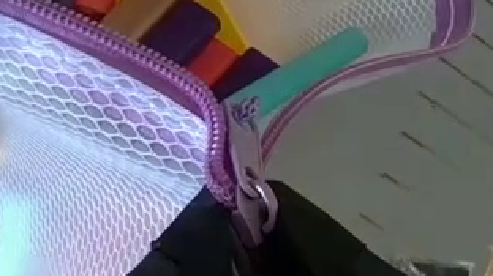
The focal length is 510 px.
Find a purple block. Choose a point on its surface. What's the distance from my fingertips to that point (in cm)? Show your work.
Where the fingertips would meet: at (233, 205), depth: about 11.0 cm
Purple block: at (187, 27), depth: about 29.2 cm
Forward = object depth - fingertip depth = 29.2 - 11.0 = 18.2 cm
Right of the fingertips: about -0.9 cm
Down from the fingertips: about -7.0 cm
Distance = sqrt(forward^2 + right^2 + down^2) = sqrt(18.2^2 + (-0.9)^2 + (-7.0)^2) = 19.5 cm
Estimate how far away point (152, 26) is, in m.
0.289
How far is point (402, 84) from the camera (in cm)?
35.1
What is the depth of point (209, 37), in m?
0.295
